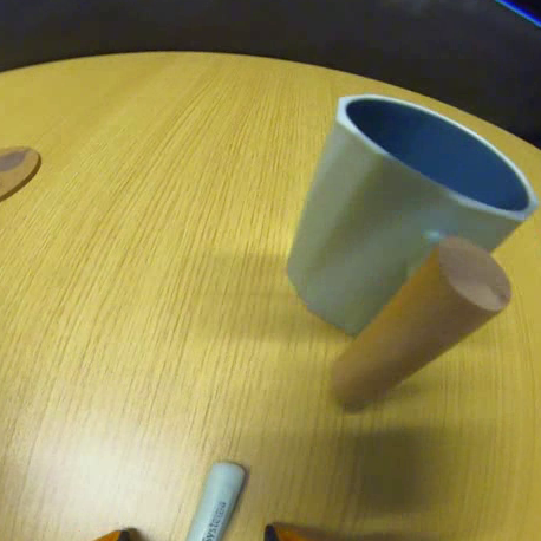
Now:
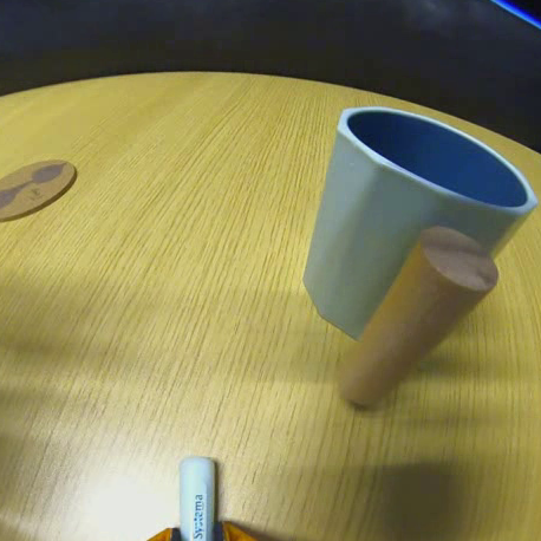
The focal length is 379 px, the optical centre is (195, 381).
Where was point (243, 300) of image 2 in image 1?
[225, 293]
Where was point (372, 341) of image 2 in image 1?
[371, 347]
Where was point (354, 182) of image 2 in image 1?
[351, 176]
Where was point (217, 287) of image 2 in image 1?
[197, 280]
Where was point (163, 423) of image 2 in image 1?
[151, 427]
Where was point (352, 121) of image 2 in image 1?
[350, 111]
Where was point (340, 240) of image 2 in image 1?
[332, 235]
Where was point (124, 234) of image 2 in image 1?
[94, 224]
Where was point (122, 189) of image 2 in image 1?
[89, 176]
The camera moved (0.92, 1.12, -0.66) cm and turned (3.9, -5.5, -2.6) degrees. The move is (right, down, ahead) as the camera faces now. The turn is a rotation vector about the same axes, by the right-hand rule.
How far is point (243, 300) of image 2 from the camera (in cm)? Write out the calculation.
Same point in image 1: (225, 293)
Lens distortion: too large to triangulate
Depth by eye ≈ 18.5 cm
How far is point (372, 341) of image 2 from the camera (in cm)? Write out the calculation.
Same point in image 1: (371, 347)
Lens distortion: too large to triangulate
Depth by eye ≈ 11.0 cm
